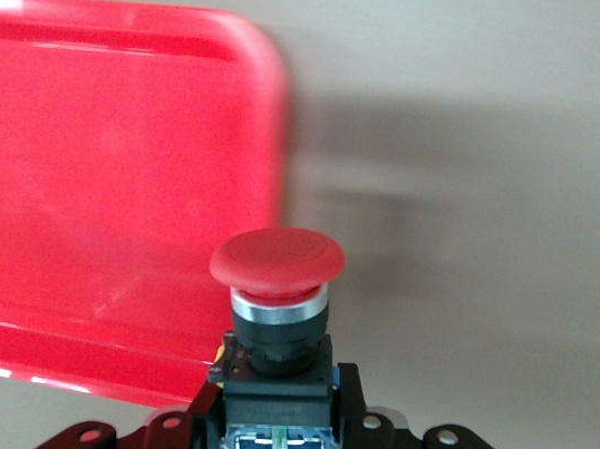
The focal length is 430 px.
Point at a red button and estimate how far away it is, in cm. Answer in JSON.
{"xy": [277, 261], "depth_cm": 12.6}
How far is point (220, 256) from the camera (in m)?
0.131
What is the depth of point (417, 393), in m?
0.305
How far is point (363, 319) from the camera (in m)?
0.290
